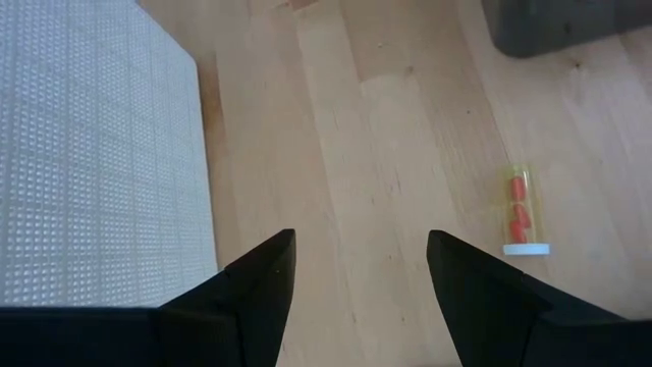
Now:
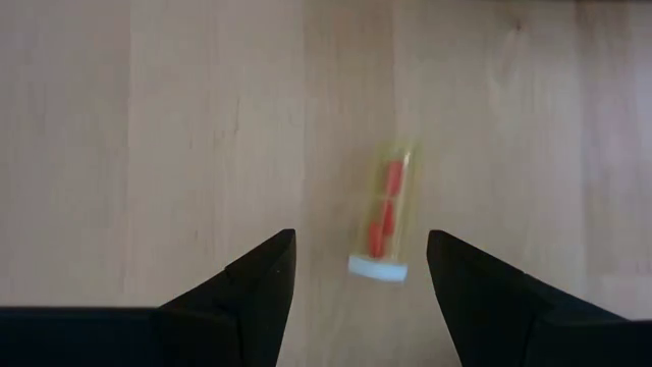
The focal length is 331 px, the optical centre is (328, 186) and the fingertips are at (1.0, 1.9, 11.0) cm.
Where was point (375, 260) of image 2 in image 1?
[522, 244]
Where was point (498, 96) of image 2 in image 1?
[579, 118]
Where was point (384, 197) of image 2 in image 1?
[515, 203]
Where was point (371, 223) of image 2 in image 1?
[511, 222]
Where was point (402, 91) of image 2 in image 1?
[505, 130]
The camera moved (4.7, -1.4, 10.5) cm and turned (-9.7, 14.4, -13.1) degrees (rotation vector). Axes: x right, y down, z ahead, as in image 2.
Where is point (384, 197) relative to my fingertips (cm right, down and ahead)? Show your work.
Match in image 1: (515, 203)
Lens distortion: small, but there's too little parallax to triangulate reliably
Depth by eye ≈ 18.2 cm
Right of the camera = (x - centre x) * depth / focal length = (384 - 328) * 18.2 / 331 = 3.1 cm
Down from the camera = (y - centre y) * depth / focal length = (197 - 186) * 18.2 / 331 = 0.6 cm
Offset = (right, down, depth) - fingertips = (3.1, 0.6, 18.2) - (1.0, 1.9, 11.0) = (2.1, -1.3, 7.2) cm
Between the fingers? no
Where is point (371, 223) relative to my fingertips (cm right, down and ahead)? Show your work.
Match in image 1: (511, 222)
Lens distortion: small, but there's too little parallax to triangulate reliably
Depth by eye ≈ 18.3 cm
Right of the camera = (x - centre x) * depth / focal length = (371 - 328) * 18.3 / 331 = 2.4 cm
Down from the camera = (y - centre y) * depth / focal length = (223 - 186) * 18.3 / 331 = 2.0 cm
Offset = (right, down, depth) - fingertips = (2.4, 2.0, 18.3) - (1.0, 1.9, 11.0) = (1.4, 0.1, 7.3) cm
Between the fingers? no
